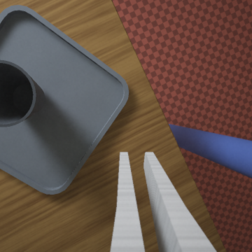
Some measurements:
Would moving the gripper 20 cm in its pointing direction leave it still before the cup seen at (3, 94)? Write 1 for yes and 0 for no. 0
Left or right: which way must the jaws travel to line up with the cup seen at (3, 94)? left
